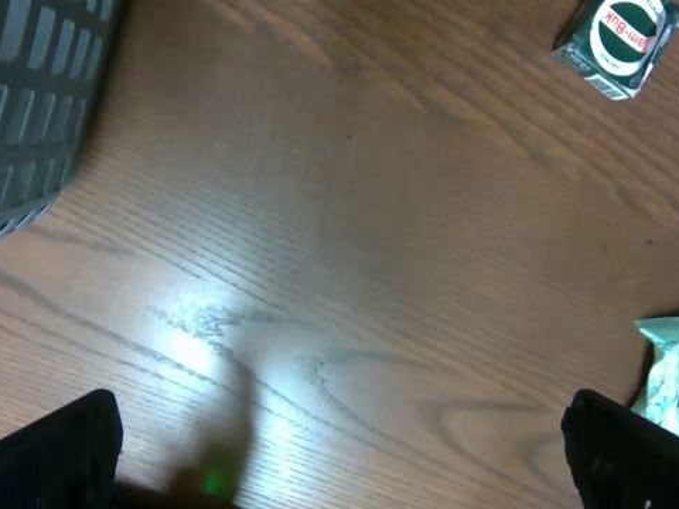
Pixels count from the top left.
- sensor-to-spot at (156, 132) distance: 32.6 cm
- the spot at (413, 103) z distance from camera: 33.4 cm
- the spot at (433, 382) camera distance: 38.6 cm
